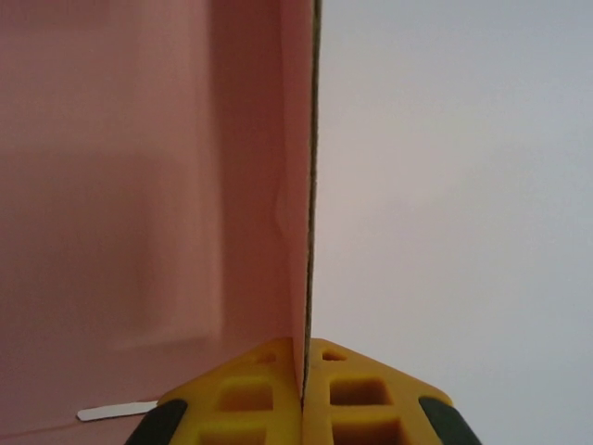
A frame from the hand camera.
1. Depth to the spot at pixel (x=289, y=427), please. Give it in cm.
5.7 cm
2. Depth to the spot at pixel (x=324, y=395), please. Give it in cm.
6.6 cm
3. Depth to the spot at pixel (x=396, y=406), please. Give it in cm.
6.1 cm
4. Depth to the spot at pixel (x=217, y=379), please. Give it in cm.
7.0 cm
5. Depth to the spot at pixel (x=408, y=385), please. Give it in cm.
6.8 cm
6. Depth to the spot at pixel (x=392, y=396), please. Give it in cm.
6.4 cm
